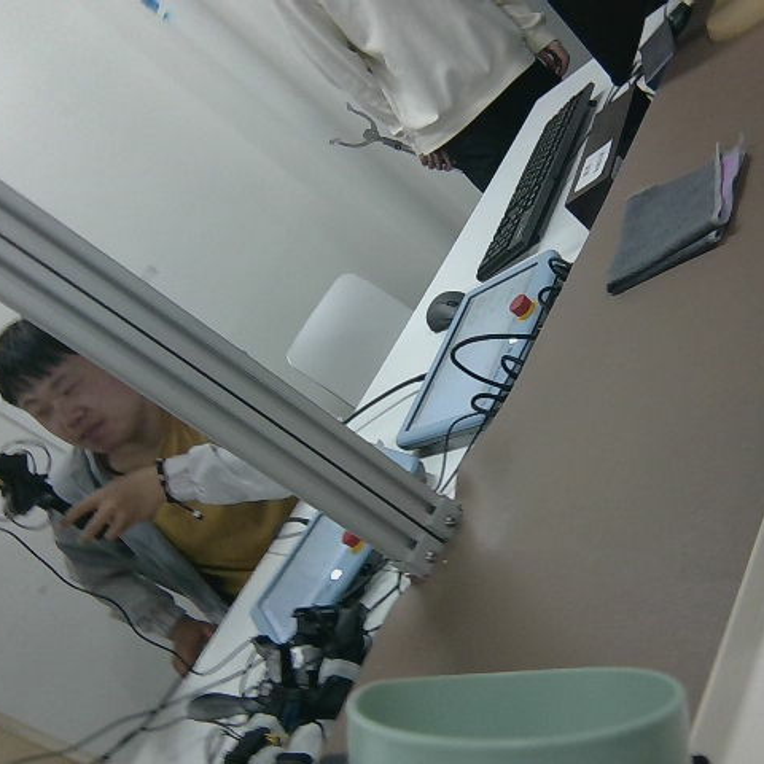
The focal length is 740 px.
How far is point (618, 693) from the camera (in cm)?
17.7
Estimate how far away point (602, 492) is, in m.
0.51
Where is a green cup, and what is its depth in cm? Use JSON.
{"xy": [559, 715], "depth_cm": 18.4}
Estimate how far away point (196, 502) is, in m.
1.40
